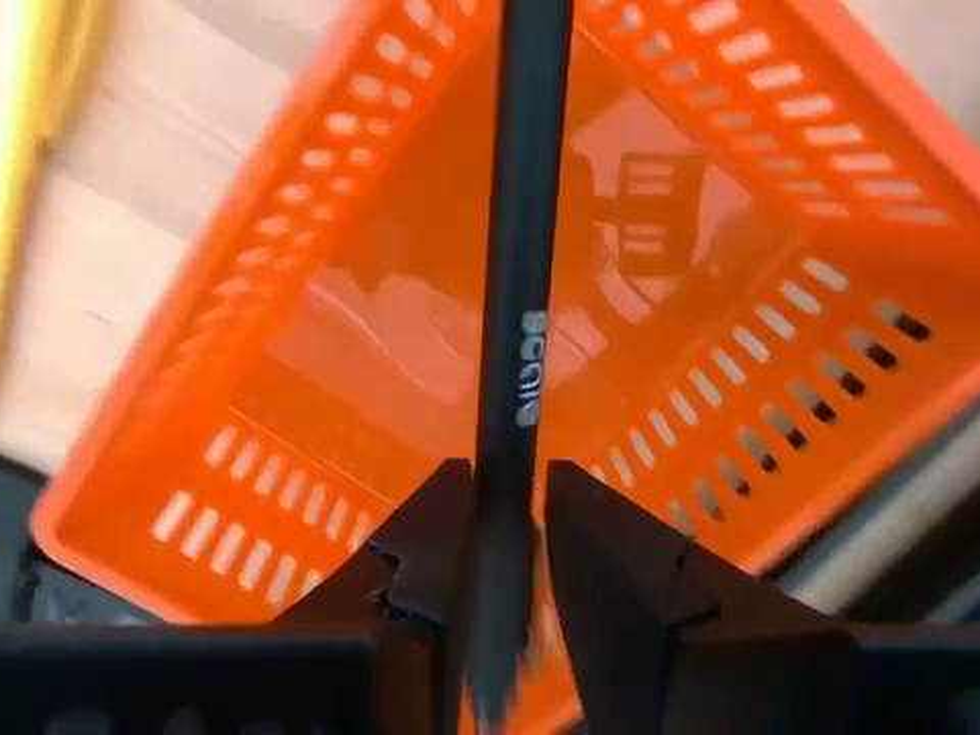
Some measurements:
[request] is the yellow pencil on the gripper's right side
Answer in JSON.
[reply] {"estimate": false}
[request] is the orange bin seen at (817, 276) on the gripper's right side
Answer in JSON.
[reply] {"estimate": true}
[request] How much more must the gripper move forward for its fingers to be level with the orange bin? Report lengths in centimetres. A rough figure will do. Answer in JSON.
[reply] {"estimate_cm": 4}
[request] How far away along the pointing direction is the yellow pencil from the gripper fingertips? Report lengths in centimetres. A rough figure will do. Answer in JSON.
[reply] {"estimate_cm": 5}
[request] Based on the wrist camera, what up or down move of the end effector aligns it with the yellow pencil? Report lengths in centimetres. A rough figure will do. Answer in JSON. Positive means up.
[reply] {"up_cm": 7}
